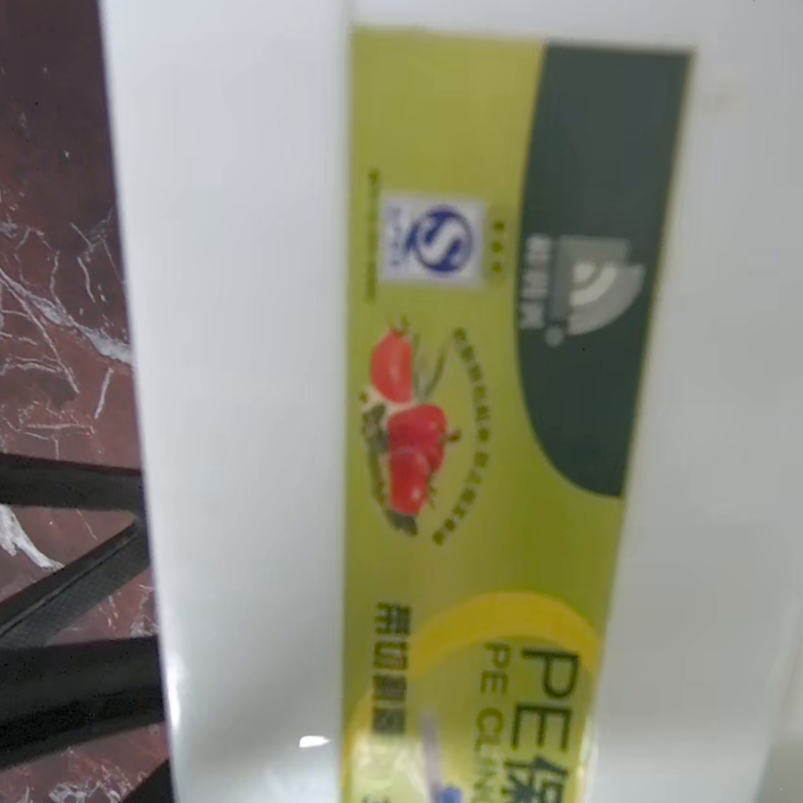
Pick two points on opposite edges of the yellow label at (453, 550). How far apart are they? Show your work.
True span ≈ 3.1 cm
Edge pixels: (345, 547), (617, 555)
Apparent span = √((617 - 345)² + (555 - 547)²) = 272 px
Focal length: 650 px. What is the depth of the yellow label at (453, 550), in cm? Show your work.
Depth = focal length × true span / apparent span = 650 × 3.1 / 272 = 7.4 cm
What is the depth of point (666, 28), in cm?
6.1
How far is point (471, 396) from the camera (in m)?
0.07
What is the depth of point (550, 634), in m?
0.08
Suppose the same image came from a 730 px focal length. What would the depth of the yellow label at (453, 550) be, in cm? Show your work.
Depth = focal length × true span / apparent span = 730 × 3.1 / 272 = 8.3 cm
